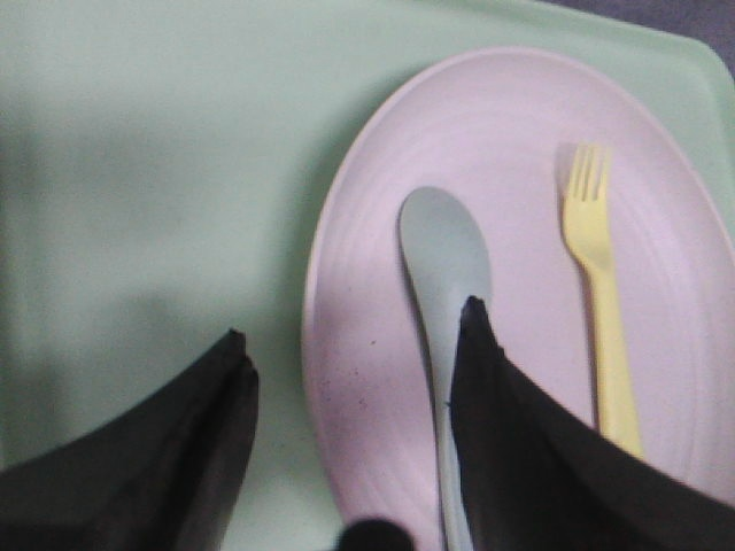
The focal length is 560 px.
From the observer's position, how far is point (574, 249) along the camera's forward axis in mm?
254

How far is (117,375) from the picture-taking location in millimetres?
164

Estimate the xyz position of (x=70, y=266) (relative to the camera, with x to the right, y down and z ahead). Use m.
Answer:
(-0.086, 0.005, 0.164)

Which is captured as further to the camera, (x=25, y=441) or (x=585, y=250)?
(x=585, y=250)

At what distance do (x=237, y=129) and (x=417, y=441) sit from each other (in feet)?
0.42

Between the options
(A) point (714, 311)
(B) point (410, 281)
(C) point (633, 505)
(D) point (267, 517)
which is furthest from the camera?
(A) point (714, 311)

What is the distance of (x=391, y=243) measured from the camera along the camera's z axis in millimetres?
209

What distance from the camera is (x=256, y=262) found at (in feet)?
0.62

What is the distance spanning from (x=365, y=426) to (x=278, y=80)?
0.415 feet

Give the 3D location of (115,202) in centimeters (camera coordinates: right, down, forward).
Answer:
(-7.7, -1.4, 17.3)

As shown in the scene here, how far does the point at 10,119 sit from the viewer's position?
160mm

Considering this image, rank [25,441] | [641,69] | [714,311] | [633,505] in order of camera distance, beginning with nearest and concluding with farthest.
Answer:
1. [633,505]
2. [25,441]
3. [714,311]
4. [641,69]

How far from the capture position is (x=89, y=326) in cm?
16.3

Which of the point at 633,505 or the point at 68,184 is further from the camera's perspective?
the point at 68,184

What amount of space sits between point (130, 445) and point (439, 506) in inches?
5.90

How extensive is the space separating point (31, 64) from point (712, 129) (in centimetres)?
35.4

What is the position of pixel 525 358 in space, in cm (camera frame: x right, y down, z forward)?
(6.5, 4.5, 23.3)

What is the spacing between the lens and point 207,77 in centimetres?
19.4

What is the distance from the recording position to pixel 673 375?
275 mm

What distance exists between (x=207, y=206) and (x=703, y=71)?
0.31 m

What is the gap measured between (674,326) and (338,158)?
0.19m

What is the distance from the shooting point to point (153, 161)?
0.18 meters
